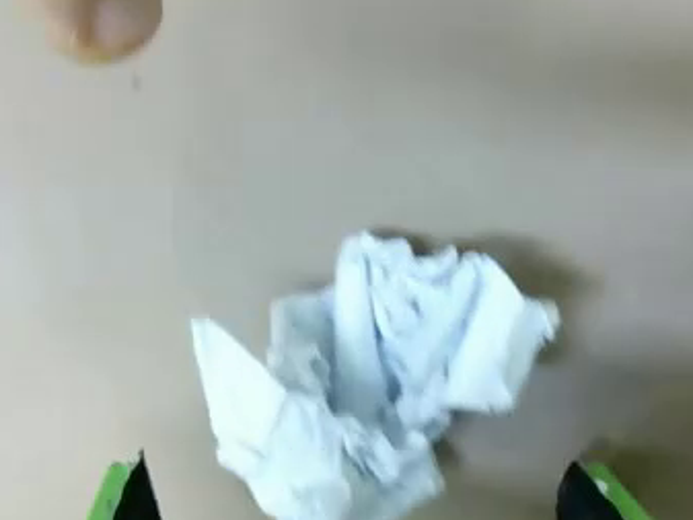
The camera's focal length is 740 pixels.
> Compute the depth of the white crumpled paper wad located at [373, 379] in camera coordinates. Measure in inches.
5.3 in.
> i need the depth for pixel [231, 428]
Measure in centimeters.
12.5 cm.
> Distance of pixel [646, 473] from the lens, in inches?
5.2 in.
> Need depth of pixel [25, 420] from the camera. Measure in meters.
0.203 m.
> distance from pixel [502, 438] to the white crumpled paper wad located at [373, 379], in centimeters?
3.1 cm.
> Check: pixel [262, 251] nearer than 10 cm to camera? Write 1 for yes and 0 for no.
0
